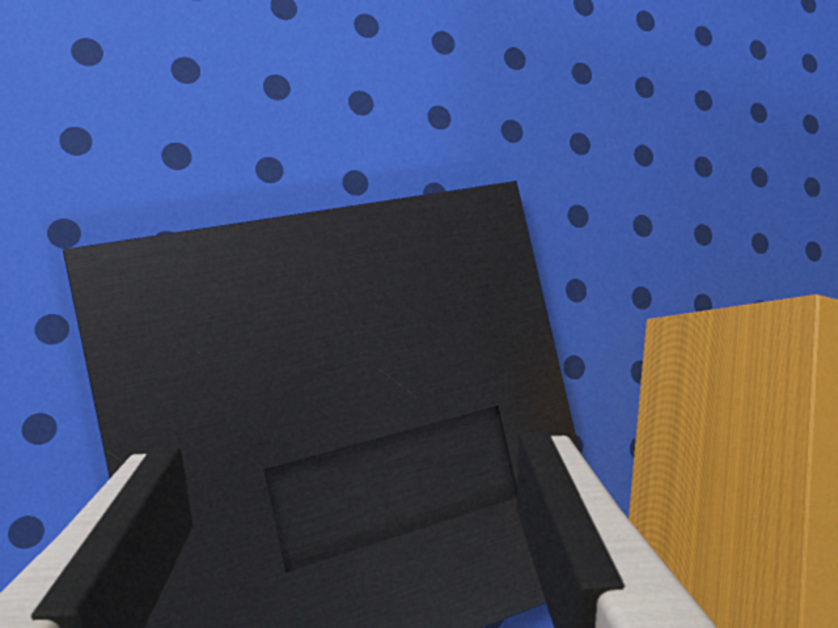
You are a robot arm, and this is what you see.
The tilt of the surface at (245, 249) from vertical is 90 deg.
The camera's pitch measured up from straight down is 18 deg.
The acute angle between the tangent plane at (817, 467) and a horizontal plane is 1 deg.
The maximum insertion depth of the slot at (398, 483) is 0.3 centimeters.
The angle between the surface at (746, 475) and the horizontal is 90 deg.
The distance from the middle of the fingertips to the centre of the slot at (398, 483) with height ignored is 4.4 centimeters.
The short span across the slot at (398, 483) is 3.8 centimeters.
